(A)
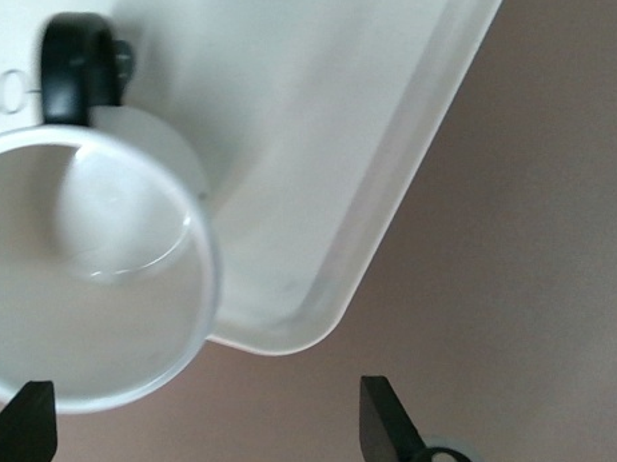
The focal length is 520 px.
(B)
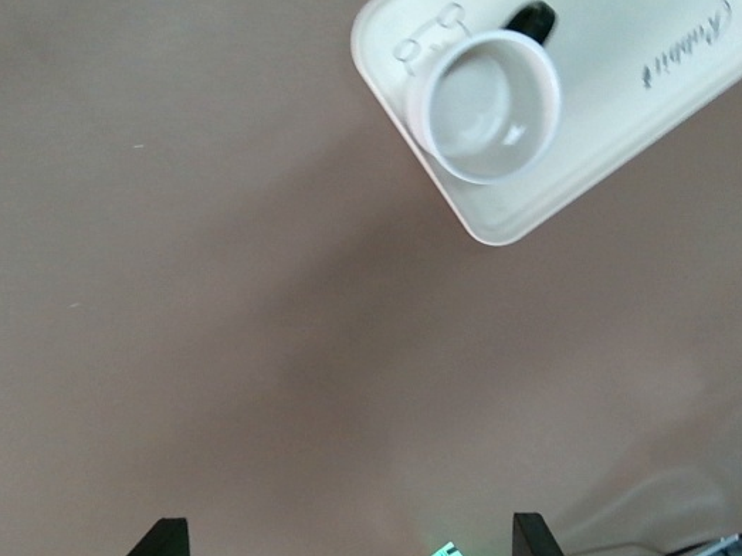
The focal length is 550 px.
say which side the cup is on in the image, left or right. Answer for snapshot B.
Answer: right
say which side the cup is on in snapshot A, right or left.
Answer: left
